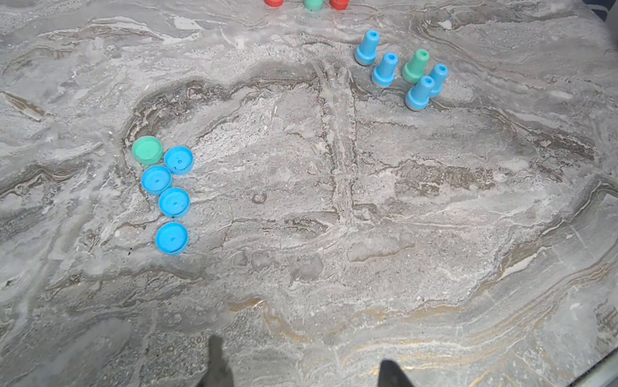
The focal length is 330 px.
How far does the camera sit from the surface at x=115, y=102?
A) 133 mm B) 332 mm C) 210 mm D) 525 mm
B
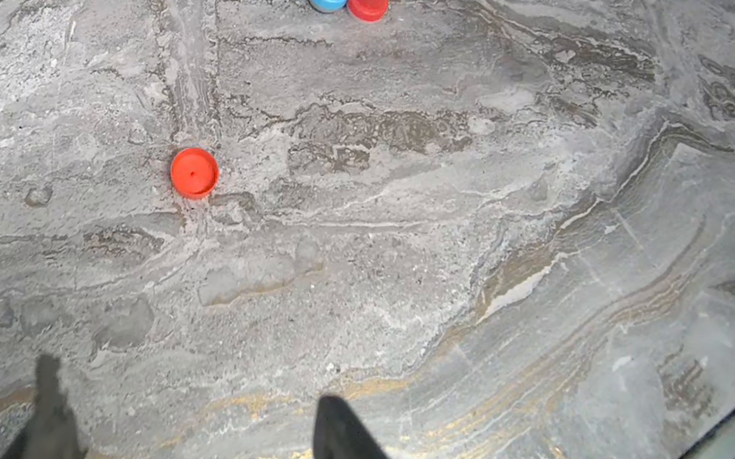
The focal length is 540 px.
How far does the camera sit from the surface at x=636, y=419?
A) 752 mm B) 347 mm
B
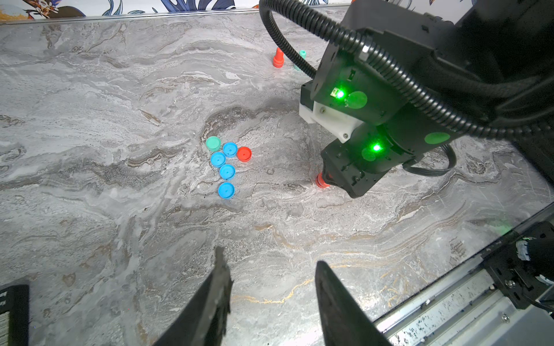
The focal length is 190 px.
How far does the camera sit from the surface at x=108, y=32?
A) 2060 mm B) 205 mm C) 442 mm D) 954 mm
C
